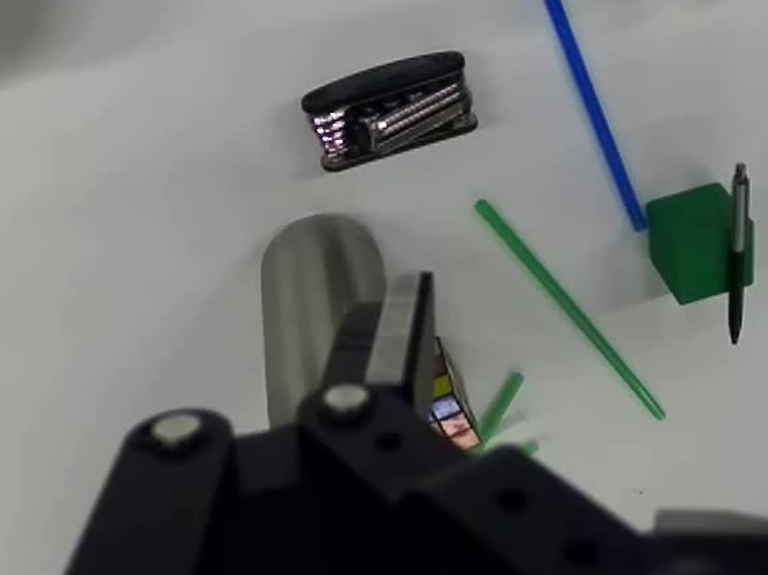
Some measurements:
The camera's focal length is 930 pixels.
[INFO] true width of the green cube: 5 centimeters
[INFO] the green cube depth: 56 centimeters
